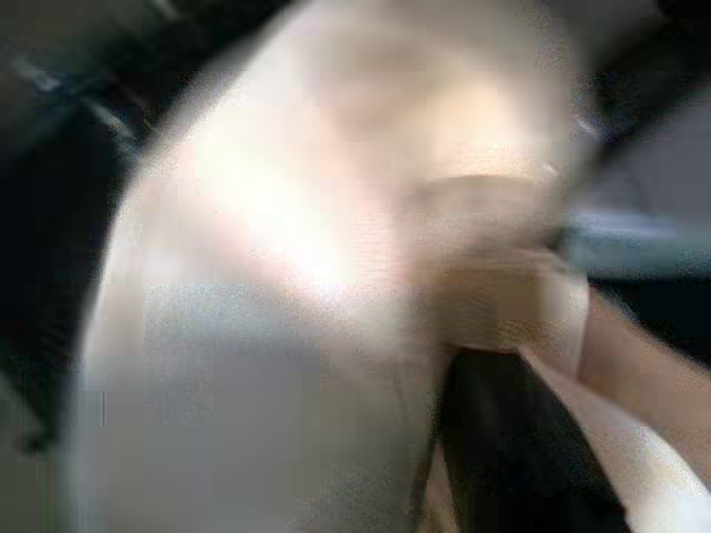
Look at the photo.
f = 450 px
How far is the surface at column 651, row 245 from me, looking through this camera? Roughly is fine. 0.36 m
